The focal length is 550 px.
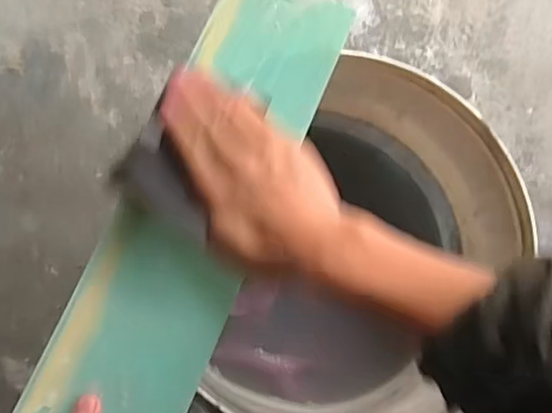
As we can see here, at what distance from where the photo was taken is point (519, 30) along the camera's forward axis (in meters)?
0.883

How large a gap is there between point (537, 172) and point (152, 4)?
0.623 m

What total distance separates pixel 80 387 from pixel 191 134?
188mm

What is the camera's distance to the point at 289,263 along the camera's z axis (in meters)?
0.346

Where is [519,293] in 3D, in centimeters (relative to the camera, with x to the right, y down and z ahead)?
(12.5, 4.6, 29.5)

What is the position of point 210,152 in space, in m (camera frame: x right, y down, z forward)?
(-0.046, -0.037, 0.380)

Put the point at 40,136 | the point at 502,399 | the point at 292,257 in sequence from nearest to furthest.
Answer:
the point at 502,399 < the point at 292,257 < the point at 40,136

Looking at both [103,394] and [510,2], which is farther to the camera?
[510,2]

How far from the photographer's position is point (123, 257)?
1.227 ft

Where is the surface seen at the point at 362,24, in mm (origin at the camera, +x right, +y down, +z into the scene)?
(128, -276, 859)

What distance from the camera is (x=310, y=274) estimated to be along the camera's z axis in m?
0.342

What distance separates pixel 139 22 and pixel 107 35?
50 mm

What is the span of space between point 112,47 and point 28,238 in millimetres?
298

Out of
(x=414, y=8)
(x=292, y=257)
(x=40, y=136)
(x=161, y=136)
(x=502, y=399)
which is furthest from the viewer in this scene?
(x=414, y=8)

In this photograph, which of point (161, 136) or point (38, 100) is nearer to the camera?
point (161, 136)

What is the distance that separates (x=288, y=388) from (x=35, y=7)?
25.40 inches

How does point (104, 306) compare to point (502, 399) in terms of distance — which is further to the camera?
point (104, 306)

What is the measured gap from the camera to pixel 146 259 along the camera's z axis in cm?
37.7

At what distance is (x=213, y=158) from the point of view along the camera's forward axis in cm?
37.7

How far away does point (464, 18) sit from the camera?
87.7 centimetres

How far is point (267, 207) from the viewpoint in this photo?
0.353m

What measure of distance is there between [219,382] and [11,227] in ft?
1.277

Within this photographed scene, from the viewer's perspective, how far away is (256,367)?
0.521 meters
